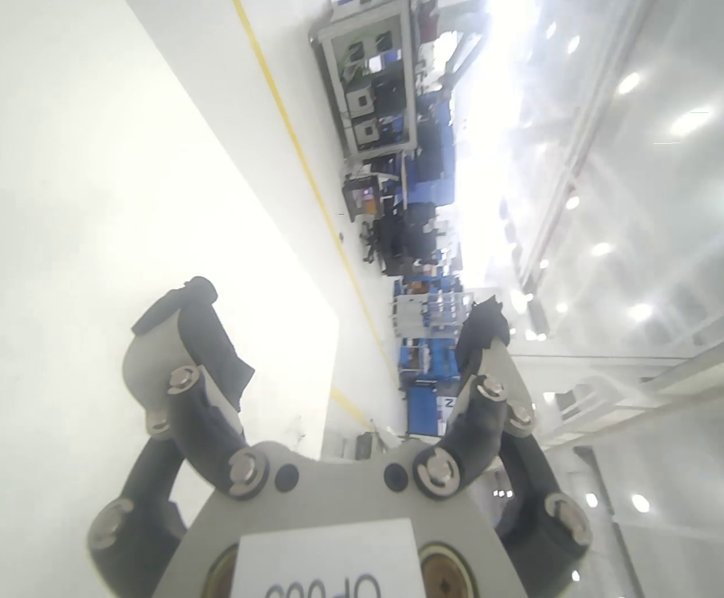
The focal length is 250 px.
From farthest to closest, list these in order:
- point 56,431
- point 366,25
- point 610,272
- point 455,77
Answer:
point 610,272 → point 455,77 → point 366,25 → point 56,431

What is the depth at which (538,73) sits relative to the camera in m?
4.266

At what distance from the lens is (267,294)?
1.727ft

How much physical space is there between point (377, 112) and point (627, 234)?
4300 mm

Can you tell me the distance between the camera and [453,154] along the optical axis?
3.278 m

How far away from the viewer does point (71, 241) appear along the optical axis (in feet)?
0.750

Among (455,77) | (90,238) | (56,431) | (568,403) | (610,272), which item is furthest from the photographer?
(568,403)

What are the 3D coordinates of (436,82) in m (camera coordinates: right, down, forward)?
(0.888, -2.630, 3.123)

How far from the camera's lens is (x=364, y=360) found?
3.690m

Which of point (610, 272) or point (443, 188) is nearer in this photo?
point (443, 188)

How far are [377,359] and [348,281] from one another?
174.2cm

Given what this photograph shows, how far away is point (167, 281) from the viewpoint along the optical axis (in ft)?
1.049

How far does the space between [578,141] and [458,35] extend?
302.6 cm

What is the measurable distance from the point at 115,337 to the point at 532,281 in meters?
7.578

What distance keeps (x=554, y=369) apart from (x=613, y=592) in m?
3.319

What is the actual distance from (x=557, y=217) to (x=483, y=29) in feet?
13.604

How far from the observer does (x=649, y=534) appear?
3.829 meters

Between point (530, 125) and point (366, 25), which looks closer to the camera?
point (366, 25)

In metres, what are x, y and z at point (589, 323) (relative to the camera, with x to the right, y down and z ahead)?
(4.442, 0.485, 5.283)

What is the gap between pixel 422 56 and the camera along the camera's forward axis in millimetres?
2811

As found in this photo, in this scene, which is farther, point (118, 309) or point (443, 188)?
point (443, 188)

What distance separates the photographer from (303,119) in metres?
2.178

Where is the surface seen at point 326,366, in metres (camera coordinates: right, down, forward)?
(-0.119, 0.219, 0.826)
